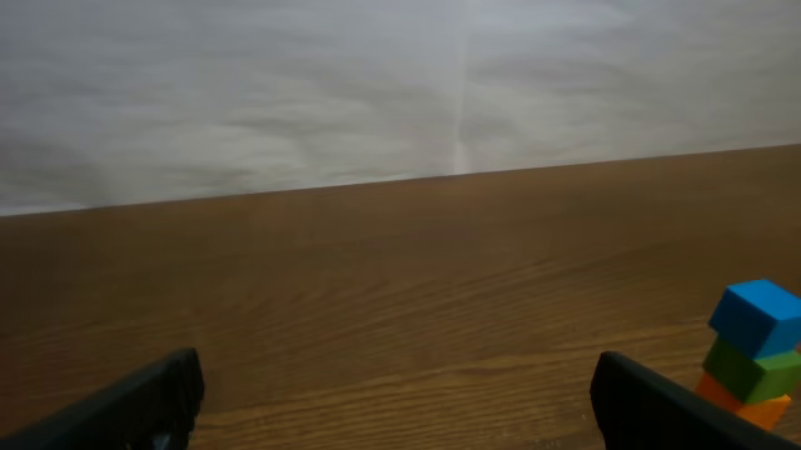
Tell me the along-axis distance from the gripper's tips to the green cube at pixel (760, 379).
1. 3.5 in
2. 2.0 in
1
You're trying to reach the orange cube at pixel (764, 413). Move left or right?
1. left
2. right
2
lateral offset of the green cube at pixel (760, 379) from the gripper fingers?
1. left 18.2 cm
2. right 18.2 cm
2
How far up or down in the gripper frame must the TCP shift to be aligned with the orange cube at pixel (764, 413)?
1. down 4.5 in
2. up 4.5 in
1
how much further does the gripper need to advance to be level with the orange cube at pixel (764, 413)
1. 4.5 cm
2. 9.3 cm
2
